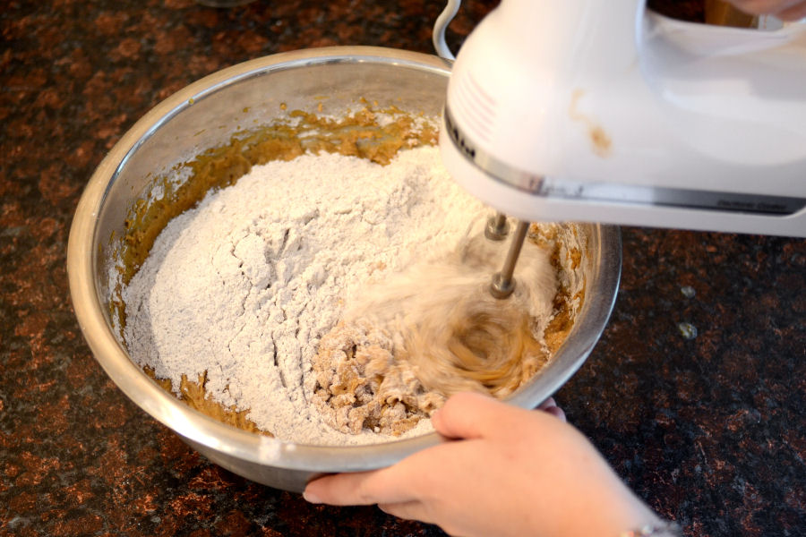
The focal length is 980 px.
Quick check: width of the metal bowl rim? A rough figure will do.
0.26 metres
How far would I have to move to get from the metal bowl rim at (x=179, y=409) to the metal beater shaft at (x=509, y=266) in a straight line? A rough figure will do.
0.19 metres
